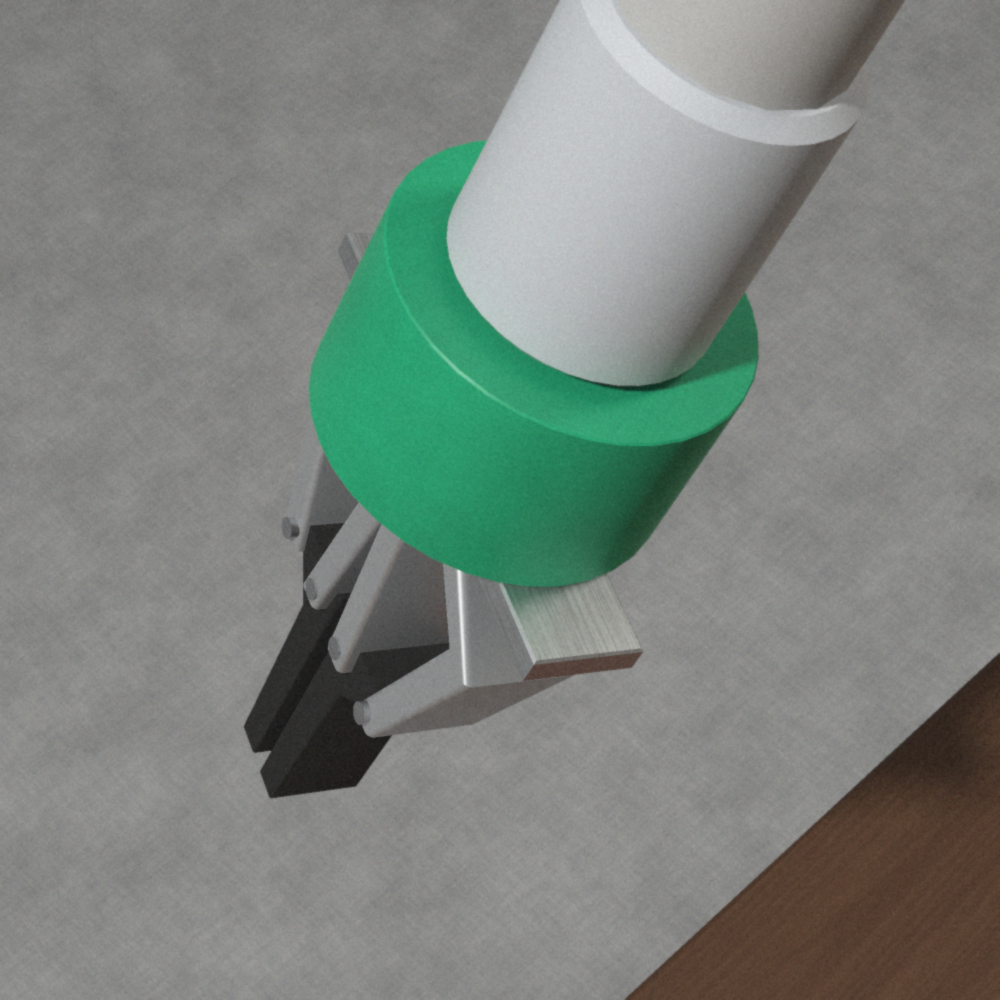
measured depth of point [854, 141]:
203 cm
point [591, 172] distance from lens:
39 cm
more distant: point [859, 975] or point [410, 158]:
point [410, 158]
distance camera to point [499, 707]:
48 cm
